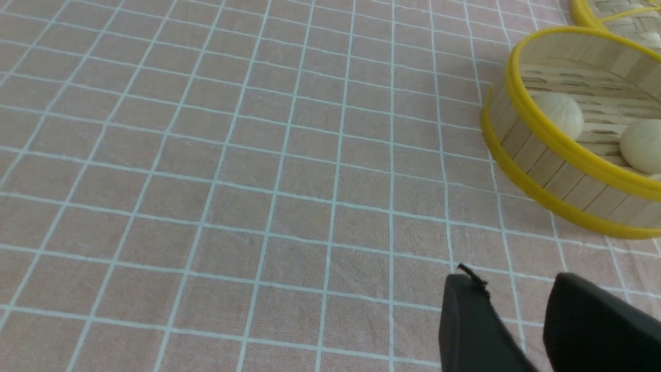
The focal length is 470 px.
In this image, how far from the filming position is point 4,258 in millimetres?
307

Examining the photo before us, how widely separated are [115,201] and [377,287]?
0.665 ft

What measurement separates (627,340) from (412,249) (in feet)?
0.913

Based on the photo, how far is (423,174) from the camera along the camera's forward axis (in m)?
0.417

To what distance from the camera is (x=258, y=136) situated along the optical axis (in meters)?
0.410

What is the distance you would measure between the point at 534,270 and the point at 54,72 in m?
0.442

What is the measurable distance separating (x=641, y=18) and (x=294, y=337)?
1.995ft

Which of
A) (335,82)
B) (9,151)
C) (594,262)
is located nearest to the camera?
(9,151)

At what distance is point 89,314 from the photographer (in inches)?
11.63

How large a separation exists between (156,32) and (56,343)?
314mm

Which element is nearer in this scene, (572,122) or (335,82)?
(572,122)

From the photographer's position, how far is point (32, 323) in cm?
28.6

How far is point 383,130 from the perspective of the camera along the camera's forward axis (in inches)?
17.39

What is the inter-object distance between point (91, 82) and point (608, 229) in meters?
0.470

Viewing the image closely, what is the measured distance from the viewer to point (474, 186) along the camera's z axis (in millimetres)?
419

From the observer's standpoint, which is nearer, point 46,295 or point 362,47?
point 46,295

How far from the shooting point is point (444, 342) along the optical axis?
0.362ft

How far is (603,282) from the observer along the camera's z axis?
0.380 m

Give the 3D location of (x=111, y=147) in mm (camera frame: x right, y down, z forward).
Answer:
(-177, -35, 375)

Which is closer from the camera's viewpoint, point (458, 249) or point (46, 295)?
point (46, 295)

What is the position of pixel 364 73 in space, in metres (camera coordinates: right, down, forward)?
(0.033, -0.124, 0.488)

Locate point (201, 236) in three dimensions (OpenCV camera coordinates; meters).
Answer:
(-0.096, 0.033, 0.342)

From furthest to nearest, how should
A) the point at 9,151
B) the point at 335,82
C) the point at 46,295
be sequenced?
the point at 335,82 > the point at 9,151 > the point at 46,295
